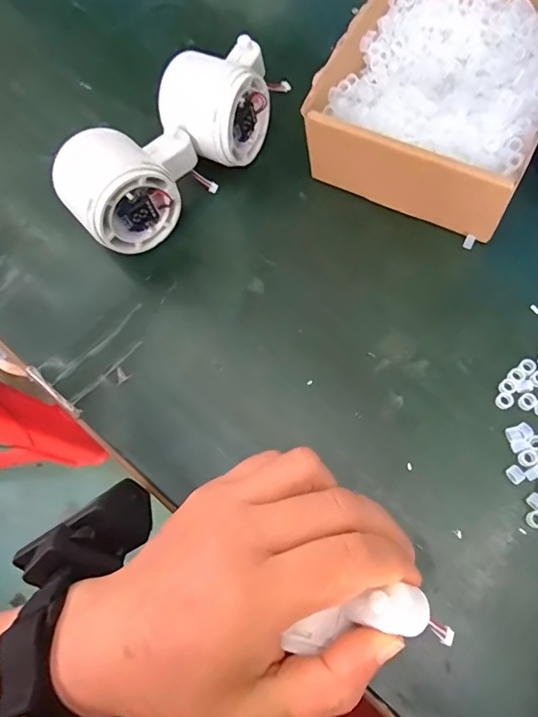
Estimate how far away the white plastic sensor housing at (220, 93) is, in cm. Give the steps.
Opposite edges: (242, 34), (241, 167)
Physical size: about 8.7 cm
Size in the image = sqrt((242 - 241)^2 + (167 - 34)^2) = 133 px
Focal length: about 460 px
Distance = focal length * physical size / size in the image = 460 * 8.7 / 133 = 30.1 cm
